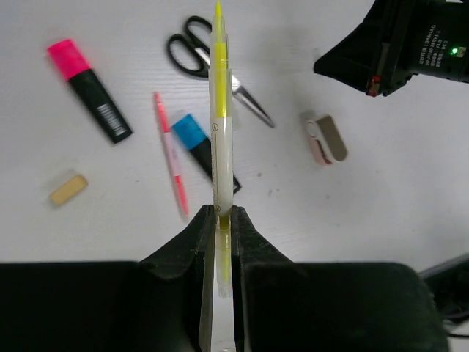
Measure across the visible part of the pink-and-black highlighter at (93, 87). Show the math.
Actual size: about 2.4 cm
Opposite edges: (79, 97), (101, 83)
Size in pixels = sqrt((101 - 79)^2 + (97 - 83)^2) = 26 px
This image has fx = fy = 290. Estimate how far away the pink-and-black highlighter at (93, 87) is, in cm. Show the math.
Distance from the camera = focal length * actual size / size in pixels = 290 * 2.4 / 26 = 26.8 cm
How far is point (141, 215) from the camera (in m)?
0.311
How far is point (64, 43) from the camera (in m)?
0.265
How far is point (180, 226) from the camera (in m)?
0.327
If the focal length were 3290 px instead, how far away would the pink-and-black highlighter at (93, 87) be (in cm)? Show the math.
Distance from the camera = focal length * actual size / size in pixels = 3290 * 2.4 / 26 = 303.7 cm
